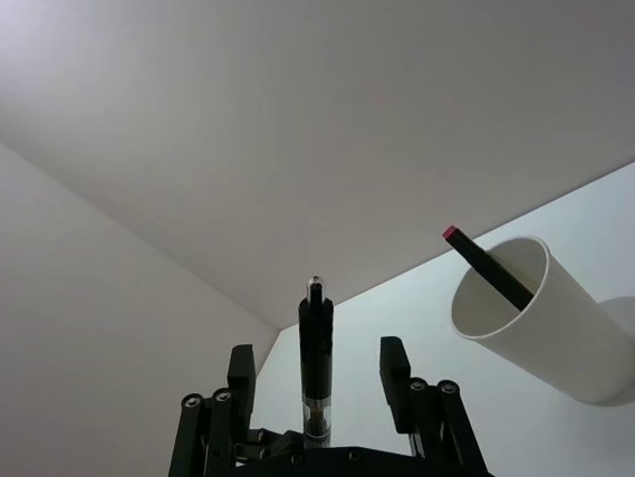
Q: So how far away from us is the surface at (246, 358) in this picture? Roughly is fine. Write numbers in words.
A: Fifteen centimetres.
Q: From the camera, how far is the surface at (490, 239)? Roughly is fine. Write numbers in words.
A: Fifty-eight centimetres.
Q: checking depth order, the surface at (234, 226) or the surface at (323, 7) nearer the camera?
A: The surface at (323, 7).
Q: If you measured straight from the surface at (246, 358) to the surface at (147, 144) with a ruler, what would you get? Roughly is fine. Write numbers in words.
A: Sixty-four centimetres.
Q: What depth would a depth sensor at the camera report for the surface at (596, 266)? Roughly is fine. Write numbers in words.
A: Forty-one centimetres.
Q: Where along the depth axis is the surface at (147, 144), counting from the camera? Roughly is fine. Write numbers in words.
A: Seventy-one centimetres.
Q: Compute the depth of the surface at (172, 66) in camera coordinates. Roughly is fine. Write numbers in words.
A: Fifty-seven centimetres.
